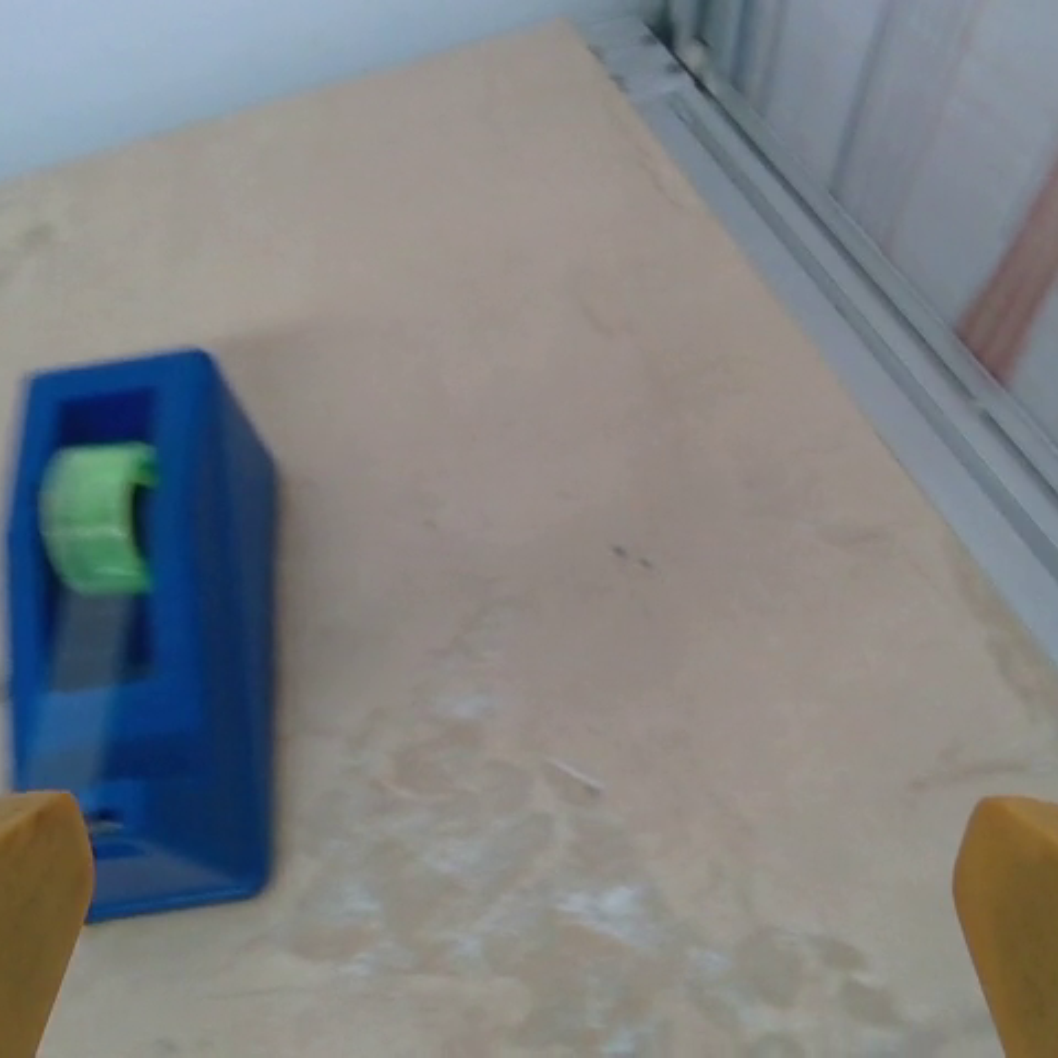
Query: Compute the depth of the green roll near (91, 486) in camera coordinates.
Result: The green roll near (91, 486) sits about 8.8in away.
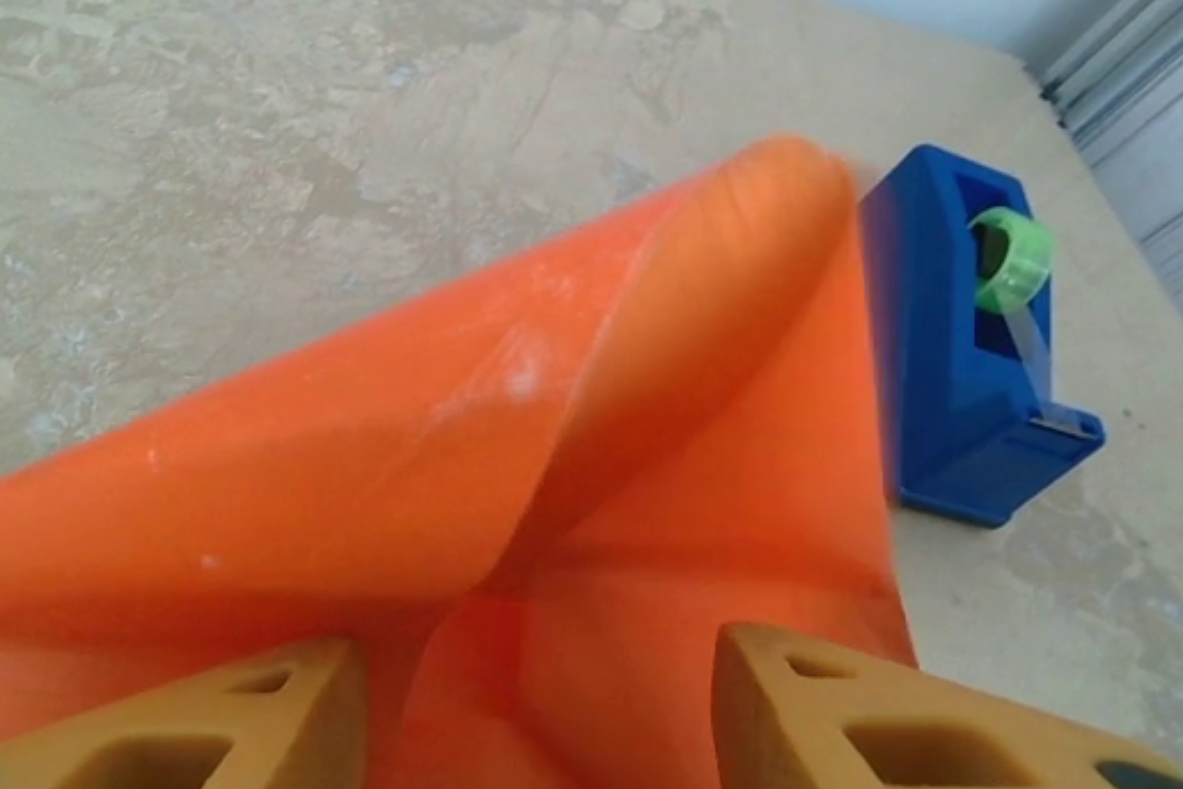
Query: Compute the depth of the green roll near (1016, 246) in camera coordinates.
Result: The green roll near (1016, 246) sits about 14.1in away.
